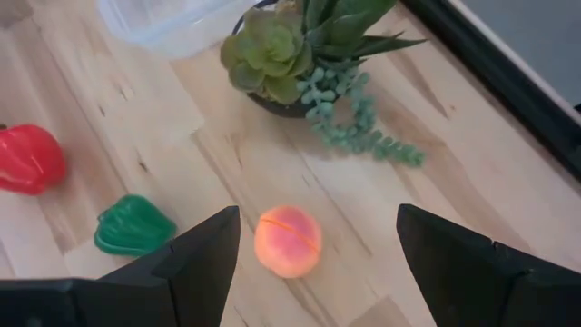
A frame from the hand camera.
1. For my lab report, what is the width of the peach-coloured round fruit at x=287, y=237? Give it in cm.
4.9
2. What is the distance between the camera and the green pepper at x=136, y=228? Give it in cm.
22.6
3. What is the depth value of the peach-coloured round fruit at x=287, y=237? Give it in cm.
21.4
